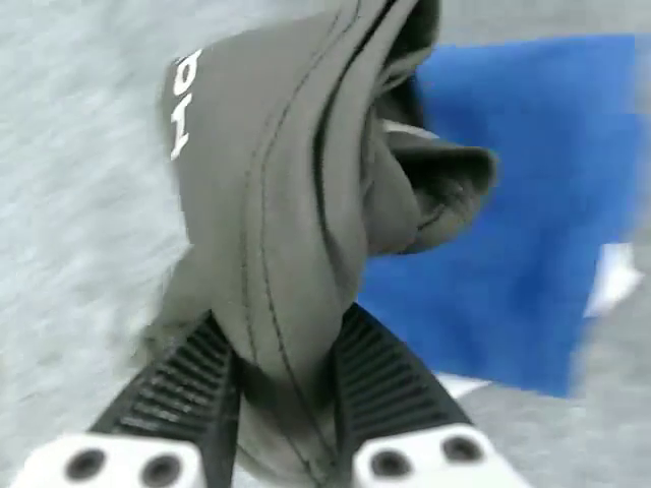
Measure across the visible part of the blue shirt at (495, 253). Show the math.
Actual size ≈ 19.3 cm
Edges: (464, 374), (552, 39)
Size in pixels = √((552 - 464)² + (374 - 39)²) = 346 px
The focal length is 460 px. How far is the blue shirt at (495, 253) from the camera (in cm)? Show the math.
Distance from the camera = focal length × actual size / size in pixels = 460 × 19.3 / 346 = 25.7 cm
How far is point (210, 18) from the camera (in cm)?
28.6
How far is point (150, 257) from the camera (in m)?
0.29
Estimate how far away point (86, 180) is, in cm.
29.1
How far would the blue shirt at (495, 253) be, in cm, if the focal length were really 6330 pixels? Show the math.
Distance from the camera = focal length × actual size / size in pixels = 6330 × 19.3 / 346 = 353.1 cm
